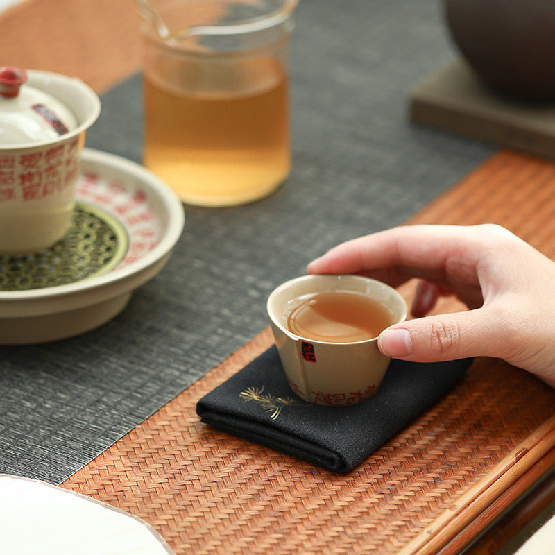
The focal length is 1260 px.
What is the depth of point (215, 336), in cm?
64.0
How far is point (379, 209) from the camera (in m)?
0.767
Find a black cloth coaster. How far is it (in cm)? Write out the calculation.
Location: (321, 424)
Opposite edges: (200, 418), (463, 377)
Size in the image = √((463 − 200)² + (418 − 377)²) = 266 px
Physical size ≈ 11.7 cm
Distance from the camera = focal length × physical size ÷ size in the image = 1260 × 11.7 ÷ 266 = 55.4 cm
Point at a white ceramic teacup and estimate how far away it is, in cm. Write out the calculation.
Location: (327, 357)
Opposite edges: (324, 275), (338, 404)
Size in the image = √((338 − 324)² + (404 − 275)²) = 130 px
Physical size ≈ 5.7 cm
Distance from the camera = focal length × physical size ÷ size in the image = 1260 × 5.7 ÷ 130 = 55.2 cm
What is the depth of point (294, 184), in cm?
80.2
